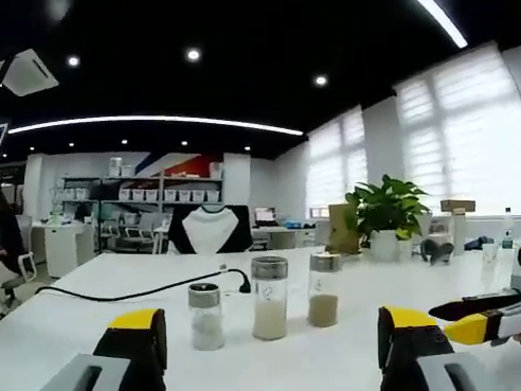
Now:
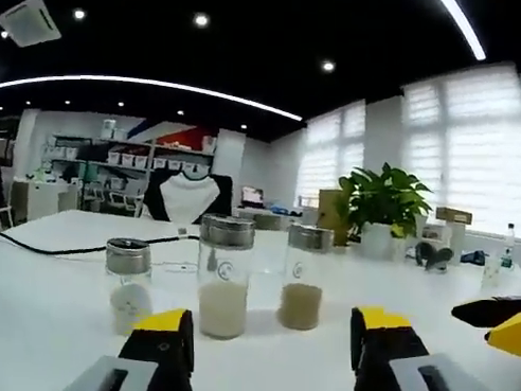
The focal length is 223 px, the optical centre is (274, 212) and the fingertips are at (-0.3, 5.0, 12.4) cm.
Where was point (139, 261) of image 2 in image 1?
[214, 298]
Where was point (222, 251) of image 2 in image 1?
[265, 282]
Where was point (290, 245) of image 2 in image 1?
[311, 270]
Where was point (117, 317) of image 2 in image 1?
[197, 338]
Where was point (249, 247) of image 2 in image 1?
[285, 277]
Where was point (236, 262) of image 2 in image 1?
[276, 287]
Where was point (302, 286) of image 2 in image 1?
[323, 296]
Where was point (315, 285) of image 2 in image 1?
[332, 294]
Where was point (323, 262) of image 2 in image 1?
[336, 276]
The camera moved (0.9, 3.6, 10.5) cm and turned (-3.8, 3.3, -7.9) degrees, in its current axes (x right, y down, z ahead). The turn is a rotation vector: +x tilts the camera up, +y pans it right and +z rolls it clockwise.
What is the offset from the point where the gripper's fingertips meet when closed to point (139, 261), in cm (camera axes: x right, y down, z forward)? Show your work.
In image 1: (214, 298)
Lens distortion: too large to triangulate
Estimated depth ≈ 16.4 cm
Right of the camera ≈ -11.6 cm
Down from the camera ≈ 4.2 cm
Offset = (right, down, depth) − fingertips = (-11.6, 4.2, 16.4) − (-0.3, 5.0, 12.4) = (-11.3, -0.8, 4.0) cm
Between the fingers? no
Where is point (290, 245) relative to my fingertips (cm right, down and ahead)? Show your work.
In image 1: (311, 270)
Lens distortion: too large to triangulate
Estimated depth ≈ 25.3 cm
Right of the camera = (x − centre x) × depth ÷ focal length = (290 − 274) × 25.3 ÷ 223 = 1.8 cm
Down from the camera = (y − centre y) × depth ÷ focal length = (245 − 212) × 25.3 ÷ 223 = 3.7 cm
Offset = (right, down, depth) − fingertips = (1.8, 3.7, 25.3) − (-0.3, 5.0, 12.4) = (2.1, -1.3, 12.9) cm
Between the fingers? no
